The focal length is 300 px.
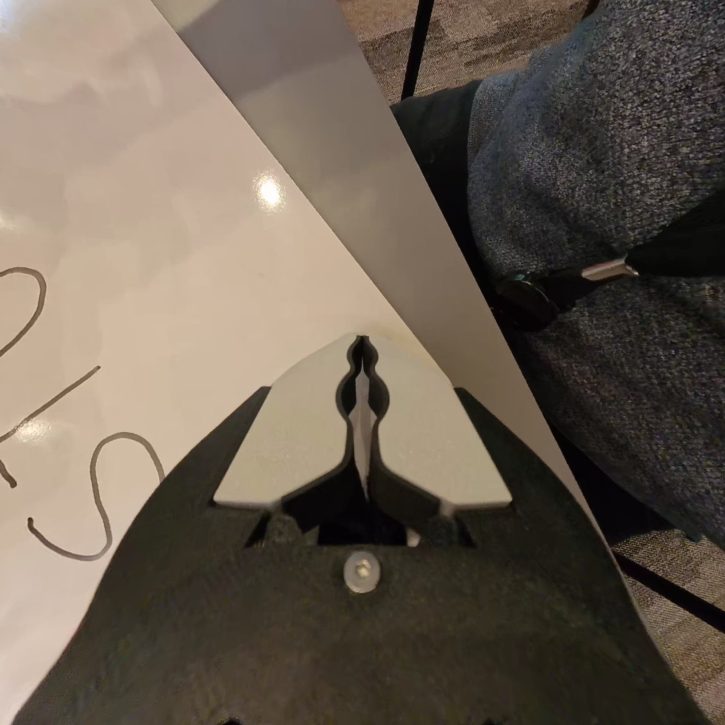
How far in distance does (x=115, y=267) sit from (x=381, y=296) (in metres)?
0.128

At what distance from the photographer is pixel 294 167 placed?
0.159m

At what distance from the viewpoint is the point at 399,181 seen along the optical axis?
162 millimetres

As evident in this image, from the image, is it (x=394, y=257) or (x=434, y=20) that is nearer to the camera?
(x=394, y=257)

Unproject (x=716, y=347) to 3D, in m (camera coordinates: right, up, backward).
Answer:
(0.129, 0.006, -0.111)

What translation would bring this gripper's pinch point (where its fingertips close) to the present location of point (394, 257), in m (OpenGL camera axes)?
(0.015, 0.043, -0.012)

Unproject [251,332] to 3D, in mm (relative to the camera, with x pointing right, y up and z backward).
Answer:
(-53, 14, -145)

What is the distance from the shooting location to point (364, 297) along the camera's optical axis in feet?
0.496

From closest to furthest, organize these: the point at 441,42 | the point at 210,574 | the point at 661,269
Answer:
the point at 210,574 < the point at 661,269 < the point at 441,42

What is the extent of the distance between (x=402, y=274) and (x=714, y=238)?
108 millimetres

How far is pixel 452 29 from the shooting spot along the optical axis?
3.638 ft

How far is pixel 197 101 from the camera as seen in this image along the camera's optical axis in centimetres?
16.0

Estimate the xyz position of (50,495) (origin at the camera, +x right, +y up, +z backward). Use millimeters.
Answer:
(-133, -57, -130)

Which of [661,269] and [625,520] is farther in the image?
[625,520]

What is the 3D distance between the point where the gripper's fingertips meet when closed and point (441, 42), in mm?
1518

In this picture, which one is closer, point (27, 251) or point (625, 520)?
point (27, 251)

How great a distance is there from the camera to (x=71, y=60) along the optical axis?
159 mm

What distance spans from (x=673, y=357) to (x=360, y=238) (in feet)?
0.468

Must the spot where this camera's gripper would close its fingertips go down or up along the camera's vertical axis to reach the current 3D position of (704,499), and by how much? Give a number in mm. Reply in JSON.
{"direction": "down", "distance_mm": 72}

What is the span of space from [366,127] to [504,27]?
1.554 metres

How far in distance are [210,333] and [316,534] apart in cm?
10.3

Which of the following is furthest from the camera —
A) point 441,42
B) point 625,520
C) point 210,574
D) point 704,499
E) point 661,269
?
point 441,42

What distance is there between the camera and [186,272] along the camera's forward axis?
0.483ft

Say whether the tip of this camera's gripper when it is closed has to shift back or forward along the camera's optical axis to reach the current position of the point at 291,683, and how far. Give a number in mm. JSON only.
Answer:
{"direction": "back", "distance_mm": 104}

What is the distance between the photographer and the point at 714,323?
0.349ft

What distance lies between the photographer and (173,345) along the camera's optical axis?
142mm

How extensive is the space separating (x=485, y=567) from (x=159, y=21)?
11.01 inches
